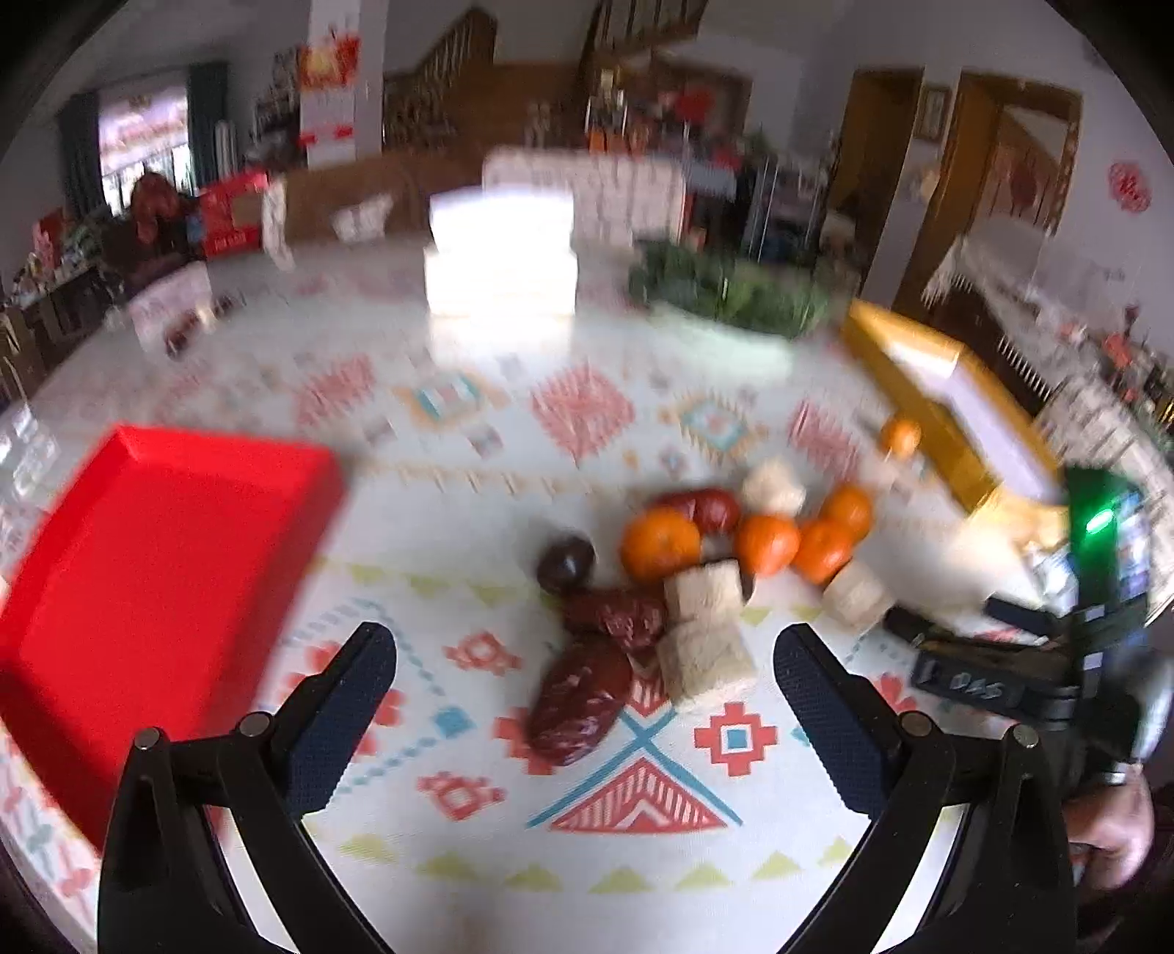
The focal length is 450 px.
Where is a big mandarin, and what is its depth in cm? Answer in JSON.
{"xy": [662, 541], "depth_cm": 18.7}
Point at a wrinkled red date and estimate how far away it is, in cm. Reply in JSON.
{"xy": [585, 690], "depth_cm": 14.2}
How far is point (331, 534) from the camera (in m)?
0.204
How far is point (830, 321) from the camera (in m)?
0.496
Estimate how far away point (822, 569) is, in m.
0.199
